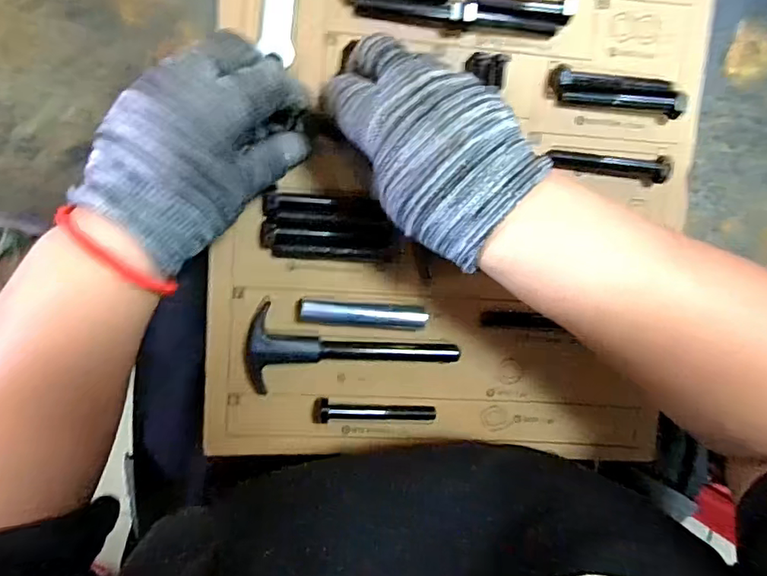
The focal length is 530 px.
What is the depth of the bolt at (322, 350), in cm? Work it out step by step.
Edges: (248, 382), (458, 347)
Actual size ≈ 13.4 cm
Size in the image = sqrt((458 - 248)^2 + (382 - 347)^2) = 213 px
Distance = focal length * actual size / size in the image = 530 * 13.4 / 213 = 33.3 cm
